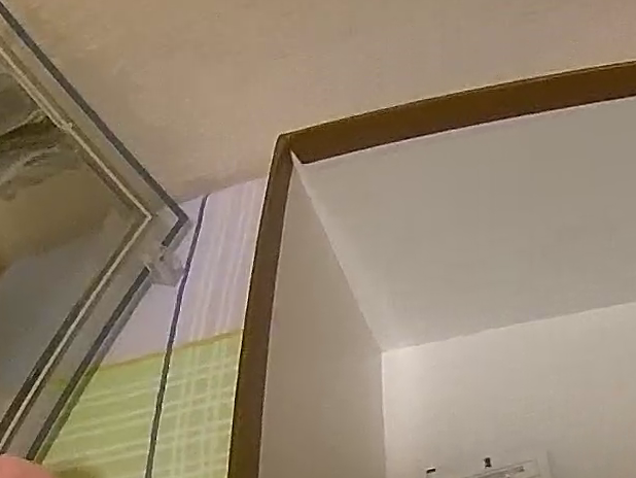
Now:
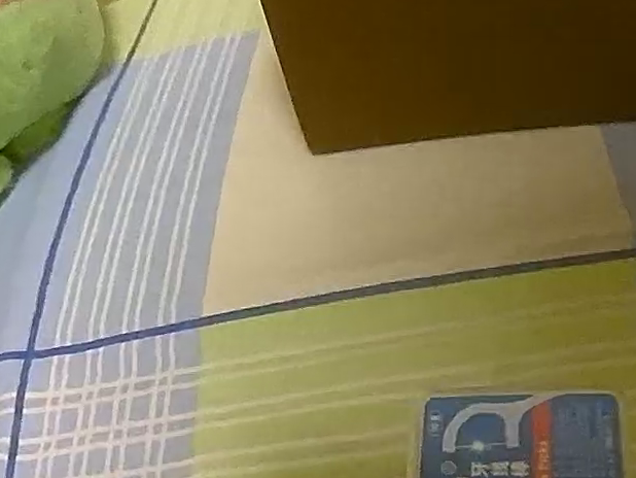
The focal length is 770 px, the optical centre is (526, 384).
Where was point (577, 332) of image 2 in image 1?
out of view
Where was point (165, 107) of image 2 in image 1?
out of view
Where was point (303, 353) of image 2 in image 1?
out of view
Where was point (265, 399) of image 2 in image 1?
out of view
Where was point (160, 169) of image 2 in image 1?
out of view
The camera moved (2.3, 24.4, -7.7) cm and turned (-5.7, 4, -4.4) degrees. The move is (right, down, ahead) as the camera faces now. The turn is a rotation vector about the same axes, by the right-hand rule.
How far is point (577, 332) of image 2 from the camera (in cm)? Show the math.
Match in image 1: out of view, so can't triangulate
Depth ≈ 23.6 cm
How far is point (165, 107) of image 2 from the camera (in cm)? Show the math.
Match in image 1: out of view, so can't triangulate
Depth ≈ 30.1 cm
